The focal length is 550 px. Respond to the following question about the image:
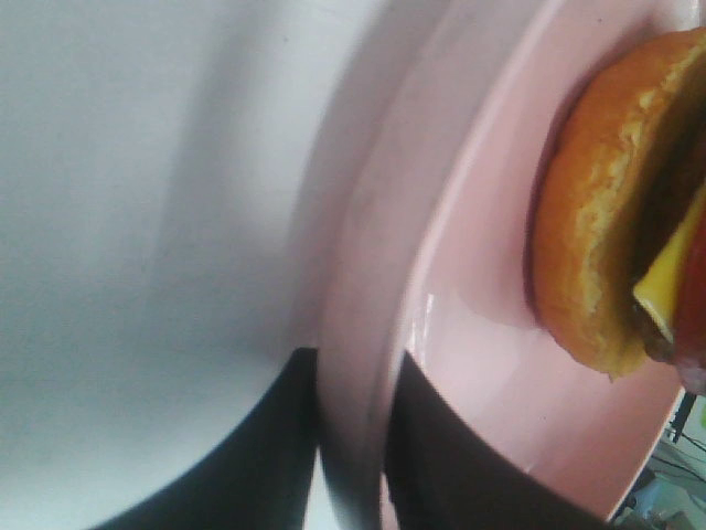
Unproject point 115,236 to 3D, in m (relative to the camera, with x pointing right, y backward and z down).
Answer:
(-0.040, -0.093, -0.001)

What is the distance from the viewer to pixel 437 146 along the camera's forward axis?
0.073 metres

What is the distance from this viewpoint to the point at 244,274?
11.2 cm

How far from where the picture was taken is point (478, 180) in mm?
126

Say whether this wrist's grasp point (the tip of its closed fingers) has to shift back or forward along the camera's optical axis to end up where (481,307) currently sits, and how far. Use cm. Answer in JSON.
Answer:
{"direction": "forward", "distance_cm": 1.9}

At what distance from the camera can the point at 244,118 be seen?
0.101 metres

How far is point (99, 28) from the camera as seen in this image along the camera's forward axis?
0.082 metres

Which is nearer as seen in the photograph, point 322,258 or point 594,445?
point 322,258

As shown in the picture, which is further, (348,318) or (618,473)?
(618,473)

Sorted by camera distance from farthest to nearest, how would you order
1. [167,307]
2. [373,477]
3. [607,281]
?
[607,281] > [167,307] > [373,477]

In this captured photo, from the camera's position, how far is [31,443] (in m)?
0.095

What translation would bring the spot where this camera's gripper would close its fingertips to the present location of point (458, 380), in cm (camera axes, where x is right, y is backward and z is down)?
(2.7, -2.2, 0.4)

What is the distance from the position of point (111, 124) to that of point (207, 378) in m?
0.054

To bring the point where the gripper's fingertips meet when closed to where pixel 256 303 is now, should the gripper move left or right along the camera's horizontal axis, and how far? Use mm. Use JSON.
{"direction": "left", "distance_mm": 20}

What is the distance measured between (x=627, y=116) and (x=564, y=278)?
0.128 ft

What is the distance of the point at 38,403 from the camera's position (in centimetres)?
9.4

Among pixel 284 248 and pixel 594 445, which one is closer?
pixel 284 248

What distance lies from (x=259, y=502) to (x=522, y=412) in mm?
120

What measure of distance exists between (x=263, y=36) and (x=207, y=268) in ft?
0.144

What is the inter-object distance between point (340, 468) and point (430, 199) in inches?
1.79

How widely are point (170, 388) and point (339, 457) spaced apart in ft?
0.133

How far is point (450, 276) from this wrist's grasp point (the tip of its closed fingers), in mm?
34

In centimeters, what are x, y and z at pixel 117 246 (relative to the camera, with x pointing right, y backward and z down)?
(-4.0, -9.4, 0.0)

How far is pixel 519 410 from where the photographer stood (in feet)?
0.538

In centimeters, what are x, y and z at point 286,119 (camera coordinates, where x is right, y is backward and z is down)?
(-1.3, -10.7, -2.4)

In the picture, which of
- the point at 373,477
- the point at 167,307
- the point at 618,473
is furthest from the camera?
the point at 618,473

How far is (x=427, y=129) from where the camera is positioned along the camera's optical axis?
7.6 centimetres
